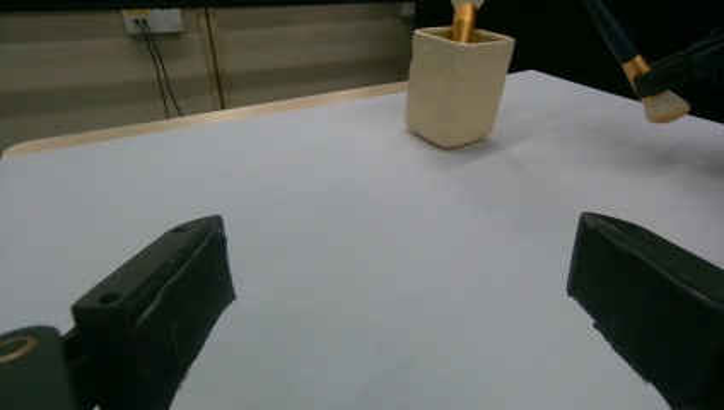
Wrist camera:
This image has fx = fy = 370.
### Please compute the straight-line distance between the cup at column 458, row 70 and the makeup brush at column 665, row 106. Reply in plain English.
The real-world distance between the cup at column 458, row 70 and the makeup brush at column 665, row 106 is approximately 0.207 m.

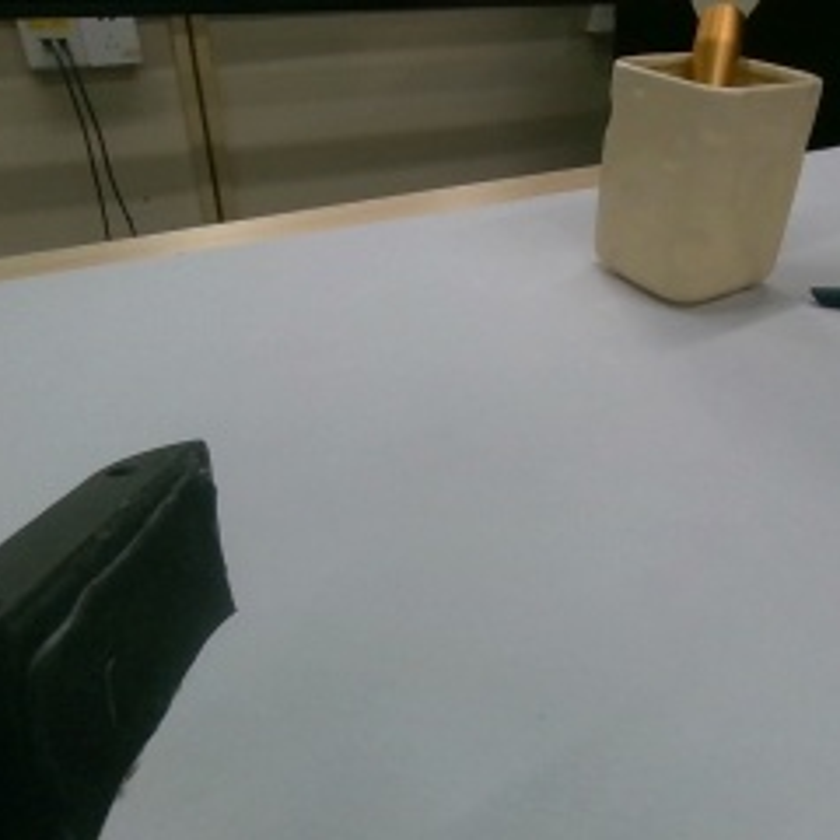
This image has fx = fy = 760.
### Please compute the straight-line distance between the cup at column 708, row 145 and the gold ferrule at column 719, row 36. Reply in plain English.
The real-world distance between the cup at column 708, row 145 and the gold ferrule at column 719, row 36 is approximately 0.079 m.

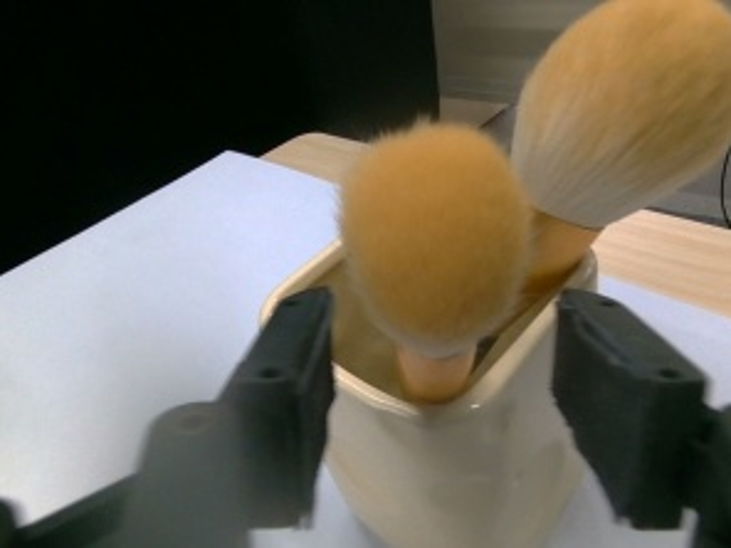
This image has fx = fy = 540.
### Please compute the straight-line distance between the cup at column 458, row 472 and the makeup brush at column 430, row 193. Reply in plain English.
The real-world distance between the cup at column 458, row 472 and the makeup brush at column 430, row 193 is approximately 0.082 m.

